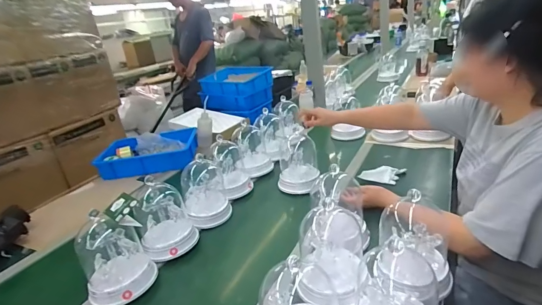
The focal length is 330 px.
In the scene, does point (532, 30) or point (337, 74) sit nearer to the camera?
point (532, 30)

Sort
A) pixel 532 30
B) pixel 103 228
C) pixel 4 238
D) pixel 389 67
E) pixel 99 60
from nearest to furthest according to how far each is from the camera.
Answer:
1. pixel 532 30
2. pixel 103 228
3. pixel 4 238
4. pixel 99 60
5. pixel 389 67

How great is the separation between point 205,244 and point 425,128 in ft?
2.47

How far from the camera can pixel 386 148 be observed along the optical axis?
4.333ft

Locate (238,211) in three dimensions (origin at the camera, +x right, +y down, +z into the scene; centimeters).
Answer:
(-10.7, 19.5, 109.2)

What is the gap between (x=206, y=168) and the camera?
101.8cm

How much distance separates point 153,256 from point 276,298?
446 mm

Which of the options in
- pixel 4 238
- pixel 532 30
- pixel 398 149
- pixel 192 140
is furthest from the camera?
pixel 192 140

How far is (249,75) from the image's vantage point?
2248 millimetres

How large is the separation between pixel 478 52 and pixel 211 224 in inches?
31.82

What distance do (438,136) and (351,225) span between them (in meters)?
0.82

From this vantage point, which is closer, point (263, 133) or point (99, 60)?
point (263, 133)

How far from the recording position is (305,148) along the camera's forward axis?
3.853 ft

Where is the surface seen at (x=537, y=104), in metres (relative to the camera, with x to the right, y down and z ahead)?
(0.558, -0.101, 0.700)

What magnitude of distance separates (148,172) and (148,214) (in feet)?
1.80

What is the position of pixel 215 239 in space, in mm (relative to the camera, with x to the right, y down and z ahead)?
(-164, 256, 985)

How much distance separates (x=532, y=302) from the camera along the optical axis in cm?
80.3

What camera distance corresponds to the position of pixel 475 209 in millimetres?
743

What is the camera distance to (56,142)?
1772mm

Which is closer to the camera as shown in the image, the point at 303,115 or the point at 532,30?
the point at 532,30

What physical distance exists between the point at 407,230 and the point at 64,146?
1823 millimetres

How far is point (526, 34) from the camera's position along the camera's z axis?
0.66 m

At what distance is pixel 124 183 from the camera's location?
139.6cm
